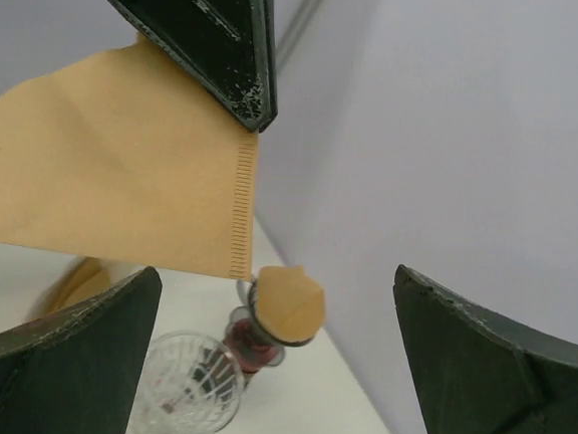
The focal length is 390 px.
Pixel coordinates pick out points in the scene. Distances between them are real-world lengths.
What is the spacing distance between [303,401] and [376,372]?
0.547 ft

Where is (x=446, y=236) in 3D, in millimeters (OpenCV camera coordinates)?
(267, 33, 667)

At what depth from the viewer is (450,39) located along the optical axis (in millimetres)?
651

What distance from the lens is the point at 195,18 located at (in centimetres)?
15.8

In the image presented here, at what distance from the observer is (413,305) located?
0.423 feet

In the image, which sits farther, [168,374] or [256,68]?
[168,374]

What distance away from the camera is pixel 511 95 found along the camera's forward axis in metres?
0.590

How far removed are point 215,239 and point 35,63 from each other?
0.678m

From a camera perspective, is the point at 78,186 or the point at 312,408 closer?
the point at 78,186

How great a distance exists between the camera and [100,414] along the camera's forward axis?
0.099 m

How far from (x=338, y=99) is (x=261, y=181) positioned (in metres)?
0.282

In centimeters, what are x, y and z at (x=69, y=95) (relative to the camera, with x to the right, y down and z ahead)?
(-8.9, -4.9, 15.9)

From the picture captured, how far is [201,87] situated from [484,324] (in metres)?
0.140

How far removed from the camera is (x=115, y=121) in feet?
0.523

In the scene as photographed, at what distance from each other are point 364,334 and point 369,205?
0.256m

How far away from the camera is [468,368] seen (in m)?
0.092

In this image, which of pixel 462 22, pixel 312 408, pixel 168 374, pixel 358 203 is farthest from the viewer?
pixel 358 203

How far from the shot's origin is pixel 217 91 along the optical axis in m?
0.164

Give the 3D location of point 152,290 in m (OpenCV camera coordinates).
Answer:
(-0.049, 0.026, 0.140)

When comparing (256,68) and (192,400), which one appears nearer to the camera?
(256,68)

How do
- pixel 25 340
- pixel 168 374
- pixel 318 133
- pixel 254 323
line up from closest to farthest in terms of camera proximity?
pixel 25 340 < pixel 168 374 < pixel 254 323 < pixel 318 133

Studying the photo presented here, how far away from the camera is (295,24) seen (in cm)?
84.8

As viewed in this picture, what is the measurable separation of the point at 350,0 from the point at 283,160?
35.6 centimetres
